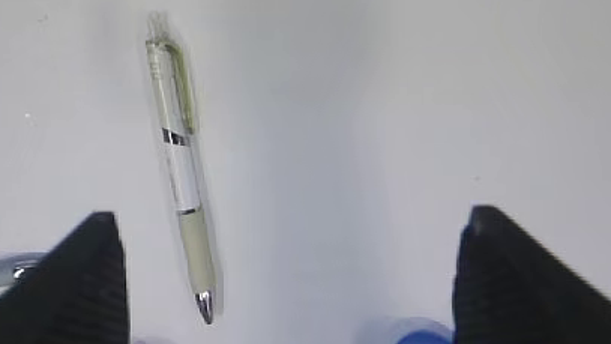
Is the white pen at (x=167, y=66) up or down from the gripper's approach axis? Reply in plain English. The gripper should go down.
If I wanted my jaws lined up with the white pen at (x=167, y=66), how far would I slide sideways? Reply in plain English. Roughly 5.3 cm to the left.
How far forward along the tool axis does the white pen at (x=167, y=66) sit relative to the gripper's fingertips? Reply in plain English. Around 22.5 cm to go.
